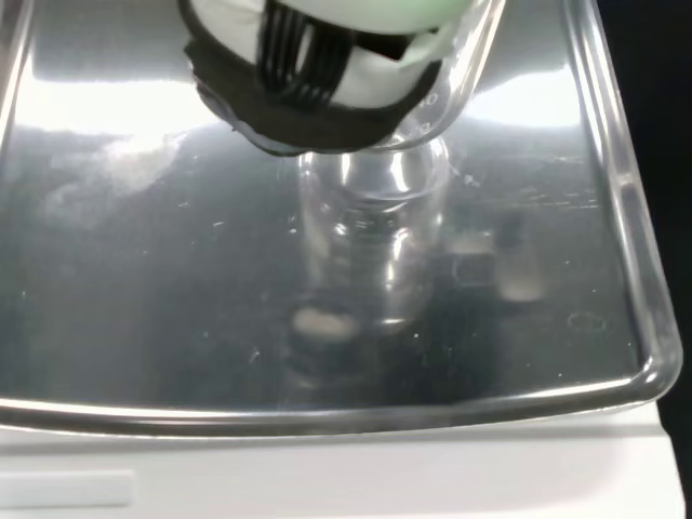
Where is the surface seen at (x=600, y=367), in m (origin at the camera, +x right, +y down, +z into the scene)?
(0.063, 0.027, 0.167)

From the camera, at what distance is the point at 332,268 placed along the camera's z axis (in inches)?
7.03

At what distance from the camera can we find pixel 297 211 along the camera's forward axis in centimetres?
18.5

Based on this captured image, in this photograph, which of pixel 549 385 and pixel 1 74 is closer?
pixel 549 385

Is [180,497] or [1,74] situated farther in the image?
[1,74]

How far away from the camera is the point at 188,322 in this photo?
172mm

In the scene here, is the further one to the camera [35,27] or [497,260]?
[35,27]

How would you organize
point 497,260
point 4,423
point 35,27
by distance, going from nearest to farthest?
point 4,423
point 497,260
point 35,27

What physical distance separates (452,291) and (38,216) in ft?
0.377

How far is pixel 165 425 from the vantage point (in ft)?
0.521

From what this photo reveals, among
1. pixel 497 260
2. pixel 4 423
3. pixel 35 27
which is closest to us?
pixel 4 423

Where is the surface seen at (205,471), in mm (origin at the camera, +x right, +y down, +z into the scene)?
(-36, 54, 168)

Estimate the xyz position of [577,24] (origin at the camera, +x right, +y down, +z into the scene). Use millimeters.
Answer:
(73, -75, 212)

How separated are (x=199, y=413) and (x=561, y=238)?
0.107 meters

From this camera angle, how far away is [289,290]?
176 millimetres

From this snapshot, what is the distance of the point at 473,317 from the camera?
0.568 ft

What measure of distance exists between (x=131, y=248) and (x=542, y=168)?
118 mm

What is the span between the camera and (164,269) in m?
0.178

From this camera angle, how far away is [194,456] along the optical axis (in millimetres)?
170

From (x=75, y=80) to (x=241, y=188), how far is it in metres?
0.064

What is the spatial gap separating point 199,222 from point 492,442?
9.9cm

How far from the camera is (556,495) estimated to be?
0.168 metres
